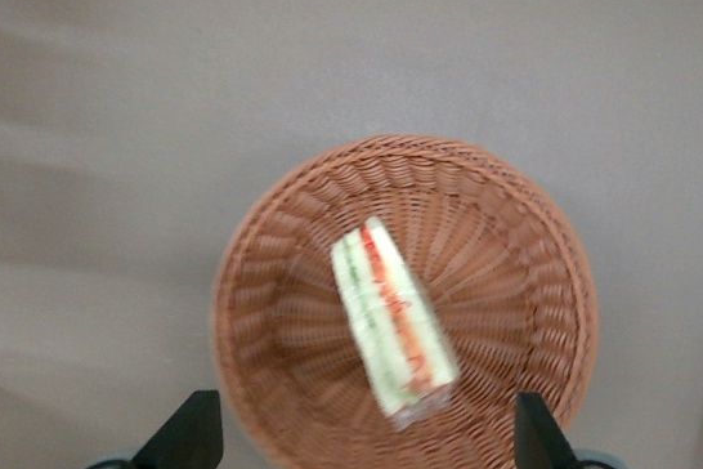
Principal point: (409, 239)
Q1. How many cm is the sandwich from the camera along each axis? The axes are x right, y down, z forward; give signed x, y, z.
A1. (-1.0, 5.1, 33.1)

